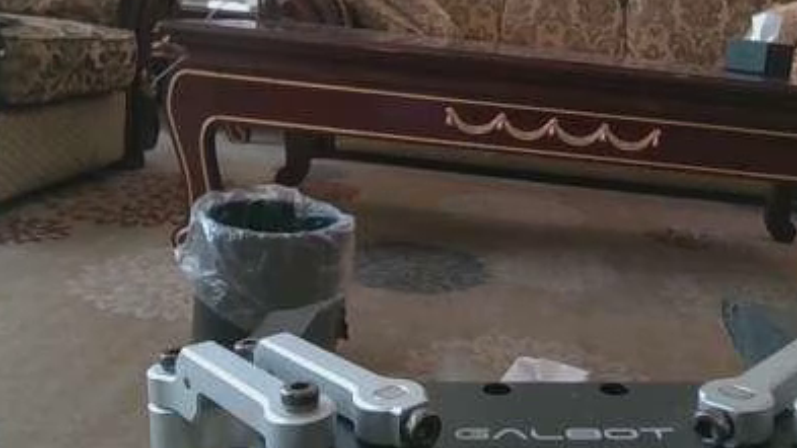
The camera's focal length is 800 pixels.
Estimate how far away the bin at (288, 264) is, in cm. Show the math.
Actual span ≈ 24.6 cm
Endpoints: (176, 262), (351, 266)
Span in pixels = √((351 - 176)² + (266 - 262)²) = 175 px
Distance = focal length × actual span / span in pixels = 800 × 24.6 / 175 = 112.5 cm
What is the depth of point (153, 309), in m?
1.426
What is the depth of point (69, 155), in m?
2.069
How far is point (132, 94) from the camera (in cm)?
234.2
